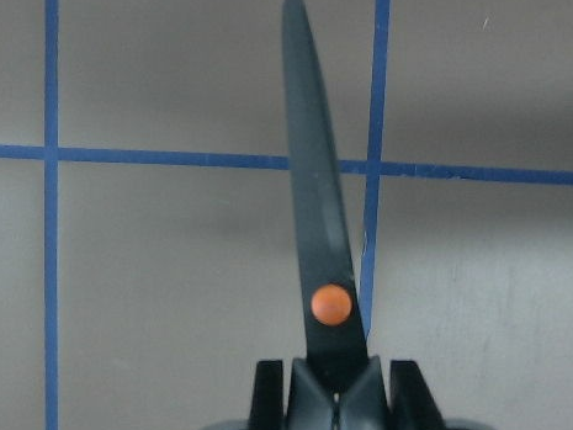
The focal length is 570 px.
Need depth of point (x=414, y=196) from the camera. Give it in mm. 416 mm
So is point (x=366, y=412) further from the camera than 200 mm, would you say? no
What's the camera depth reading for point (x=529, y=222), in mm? 413 mm
